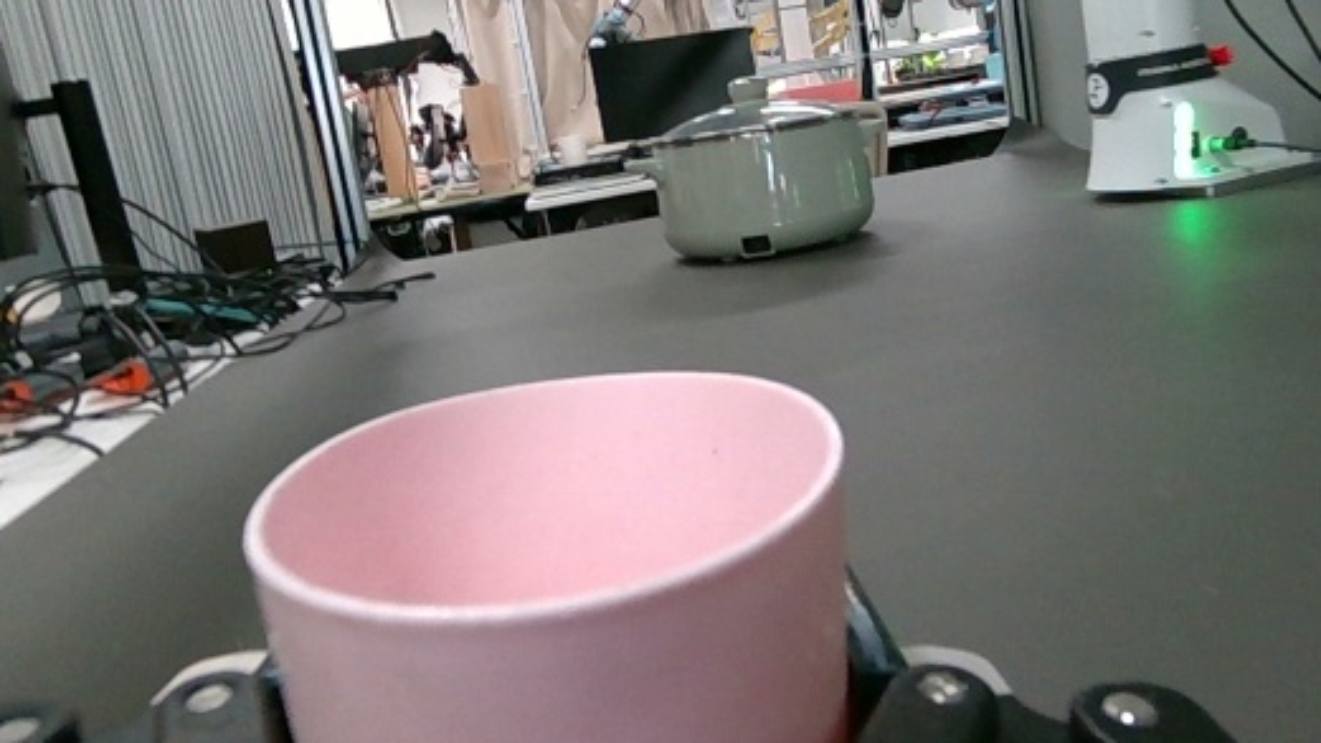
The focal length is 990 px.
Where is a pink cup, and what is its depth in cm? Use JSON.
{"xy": [622, 713], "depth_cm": 8.9}
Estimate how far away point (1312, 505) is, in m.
0.349
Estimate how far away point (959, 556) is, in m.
0.356
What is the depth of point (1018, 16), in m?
1.671
